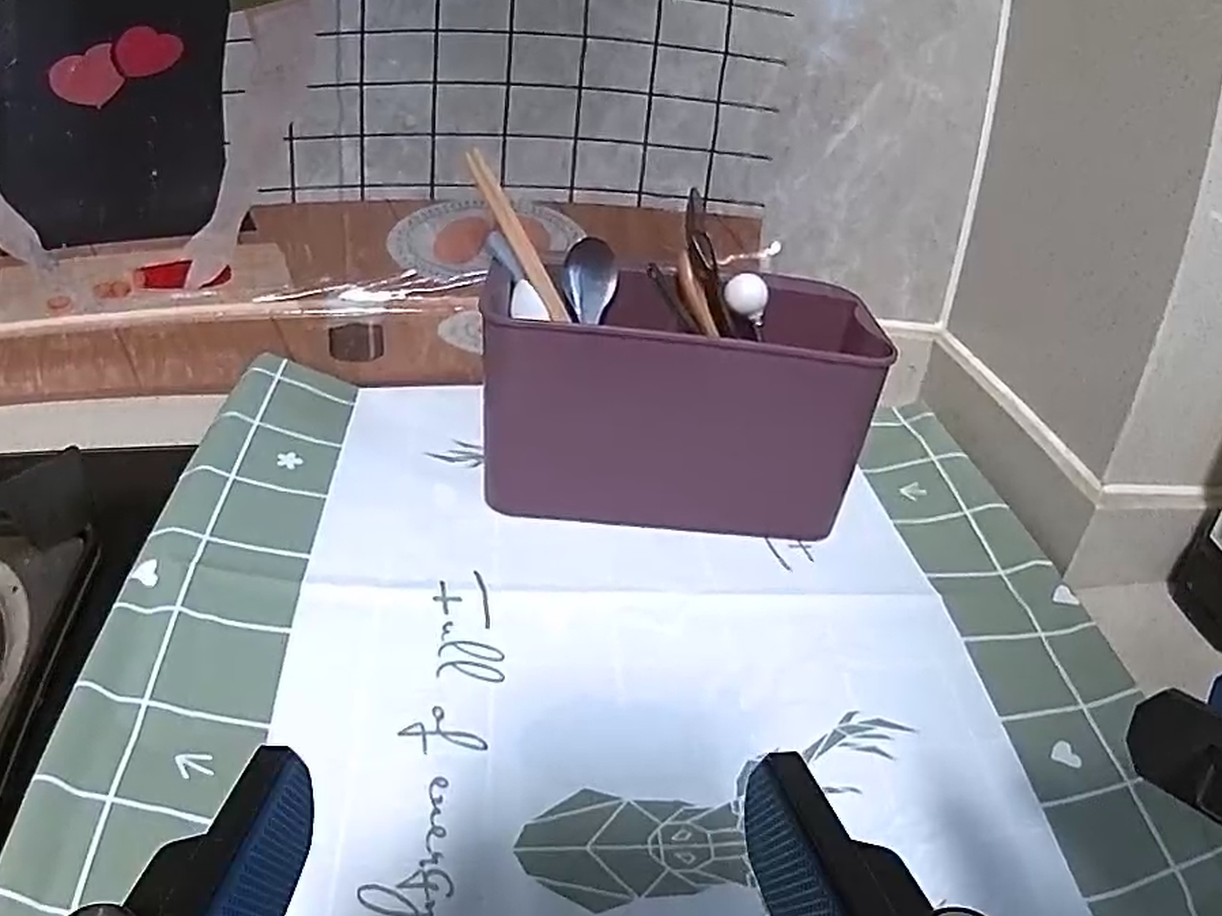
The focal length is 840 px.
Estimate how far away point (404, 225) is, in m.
0.46
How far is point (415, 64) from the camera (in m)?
0.40
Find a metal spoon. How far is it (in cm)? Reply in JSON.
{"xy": [587, 274], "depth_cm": 39.4}
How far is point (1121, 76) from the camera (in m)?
0.30
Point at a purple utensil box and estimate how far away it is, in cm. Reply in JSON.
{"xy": [632, 415], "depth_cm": 36.9}
